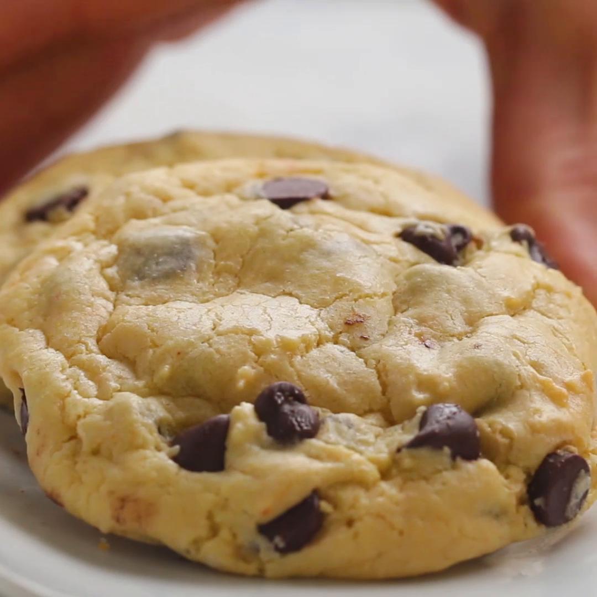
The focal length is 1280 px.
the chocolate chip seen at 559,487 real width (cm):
1
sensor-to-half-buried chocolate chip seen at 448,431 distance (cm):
17
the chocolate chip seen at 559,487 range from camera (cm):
17
